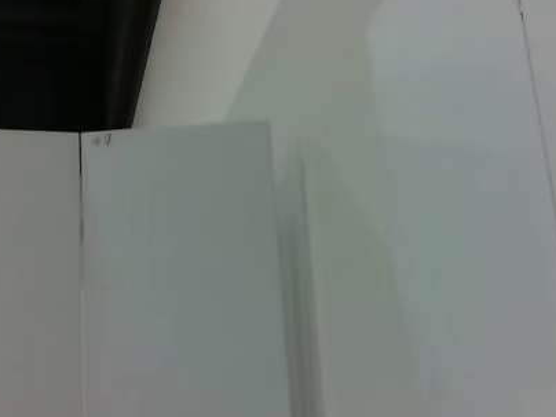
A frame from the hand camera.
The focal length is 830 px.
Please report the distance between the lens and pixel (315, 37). 4.3 ft
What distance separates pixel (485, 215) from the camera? 2.7 ft
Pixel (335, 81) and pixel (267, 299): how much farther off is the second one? 0.7 ft
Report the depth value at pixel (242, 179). 5.0 ft
